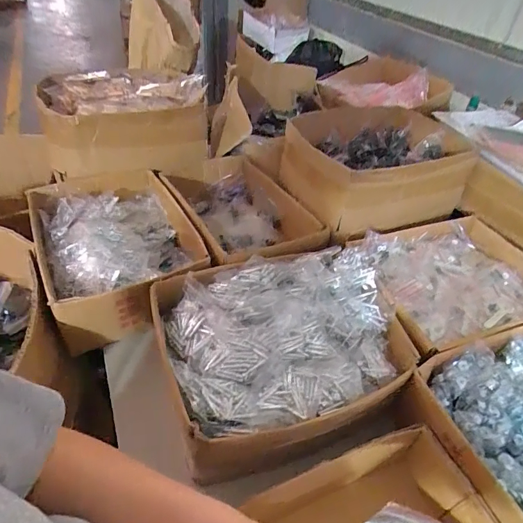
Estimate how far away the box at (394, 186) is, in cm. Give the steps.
Endpoints: (278, 168), (473, 168)
Actual size ≈ 40.8 cm
Size in pixels = 473 − 278 = 195 px
Focal length ≈ 390 px
Depth = focal length × actual size ÷ size in pixels = 390 × 40.8 ÷ 195 = 81.6 cm
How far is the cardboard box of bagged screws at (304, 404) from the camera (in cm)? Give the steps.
Endpoints: (170, 393), (403, 328)
Actual size ≈ 35.1 cm
Size in pixels = √((403 − 170)² + (393 − 328)²) = 242 px
Depth = focal length × actual size ÷ size in pixels = 390 × 35.1 ÷ 242 = 56.6 cm
